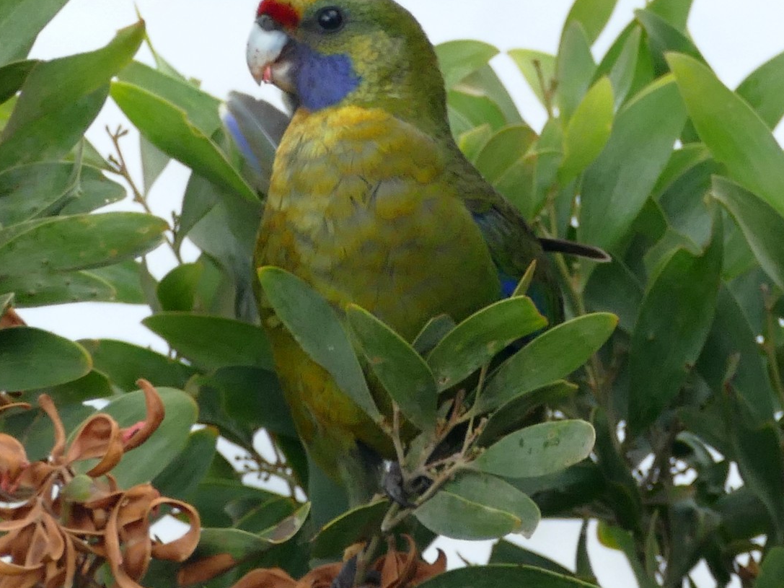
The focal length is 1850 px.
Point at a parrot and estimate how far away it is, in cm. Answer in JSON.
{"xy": [372, 198], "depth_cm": 48.3}
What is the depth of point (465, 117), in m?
0.588
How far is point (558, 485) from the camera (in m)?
0.473
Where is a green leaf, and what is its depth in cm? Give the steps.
Pixel: (671, 330)
Edge pixels: (635, 431), (716, 231)
Apparent size = √((716 − 635)² + (431 − 231)²) = 216 px
Physical size ≈ 5.6 cm
Distance = focal length × physical size ÷ apparent size = 1850 × 5.6 ÷ 216 = 48.0 cm
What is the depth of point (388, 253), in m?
0.473
